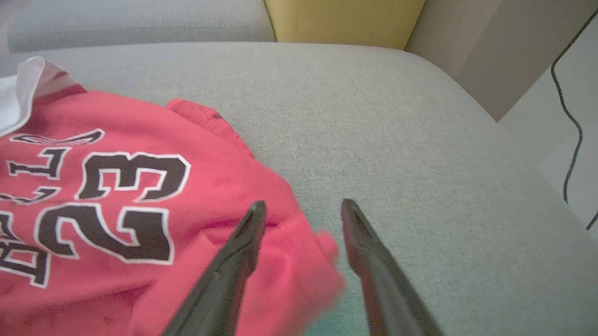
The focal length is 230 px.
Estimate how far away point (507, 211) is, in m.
0.209
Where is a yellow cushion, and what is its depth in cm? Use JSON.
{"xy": [364, 22], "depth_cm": 45.0}
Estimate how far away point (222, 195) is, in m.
0.151
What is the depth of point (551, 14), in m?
0.323
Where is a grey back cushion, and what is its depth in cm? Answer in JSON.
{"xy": [59, 24], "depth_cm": 41.9}
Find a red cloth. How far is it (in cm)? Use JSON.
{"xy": [138, 132], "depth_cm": 17.7}
